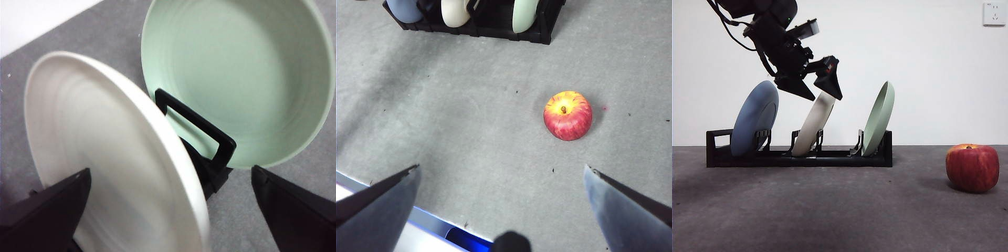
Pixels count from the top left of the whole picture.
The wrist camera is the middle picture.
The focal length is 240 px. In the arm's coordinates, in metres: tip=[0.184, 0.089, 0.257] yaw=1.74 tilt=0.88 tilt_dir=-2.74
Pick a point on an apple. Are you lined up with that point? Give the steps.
Apple: at (567, 115)
Where the gripper would land, going straight down: (550, 218)
Gap right in the image ≈ 0.039 m
Gap up in the image ≈ 0.128 m
Image right, in the arm's axes = (cos(yaw), sin(yaw)) = (cos(1.74), sin(1.74)) = (-0.168, 0.986)
Image up, in the arm's axes = (-sin(yaw), cos(yaw)) = (-0.986, -0.168)
Move = gap right × image right + gap up × image up = 0.039 × (-0.168, 0.986) + 0.128 × (-0.986, -0.168) = (-0.133, 0.017) m
Goal = tip + move = (0.184, 0.089) + (-0.133, 0.017) = (0.051, 0.106) m
Distance to move = √((-0.133)² + 0.017²) = 0.134 m
Lined up (within 0.02 m)? 0.134 ≥ 0.02, so no
